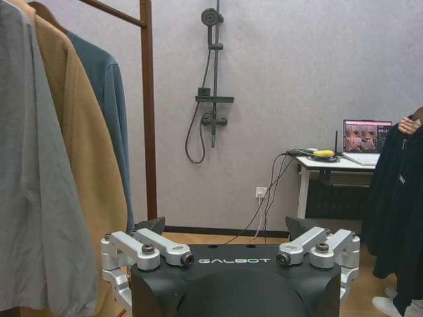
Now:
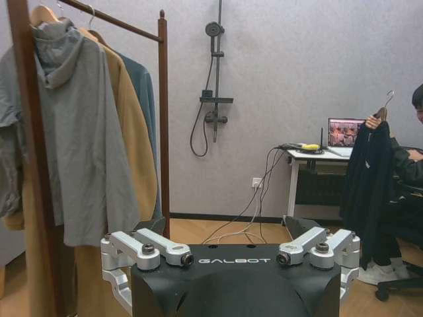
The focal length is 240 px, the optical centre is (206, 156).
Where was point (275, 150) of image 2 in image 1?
[283, 157]
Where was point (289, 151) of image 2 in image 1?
[298, 158]
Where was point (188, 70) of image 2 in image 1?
[182, 66]
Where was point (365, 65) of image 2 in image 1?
[386, 58]
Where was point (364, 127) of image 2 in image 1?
[396, 132]
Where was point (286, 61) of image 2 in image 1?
[294, 55]
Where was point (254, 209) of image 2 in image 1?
[258, 222]
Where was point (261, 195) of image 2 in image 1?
[266, 207]
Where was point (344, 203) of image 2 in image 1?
[368, 221]
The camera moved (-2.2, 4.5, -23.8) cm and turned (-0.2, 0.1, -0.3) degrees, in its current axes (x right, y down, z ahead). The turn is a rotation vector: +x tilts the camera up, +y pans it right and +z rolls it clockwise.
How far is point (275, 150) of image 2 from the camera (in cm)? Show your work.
Match in image 1: (283, 157)
Lens distortion: small
With the camera's turn undone = (283, 157) rotated by (0.2, -0.1, 0.3) degrees = (283, 157)
Disparity in x = 283 - 275 = 8 px, too small to triangulate
Depth by eye ~ 199.4 cm
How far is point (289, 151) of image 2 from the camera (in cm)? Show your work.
Match in image 1: (298, 158)
Lens distortion: small
With the camera's turn undone = (298, 158) rotated by (0.2, -0.1, 0.3) degrees = (298, 158)
Disparity in x = 298 - 289 = 9 px, too small to triangulate
Depth by eye ~ 175.6 cm
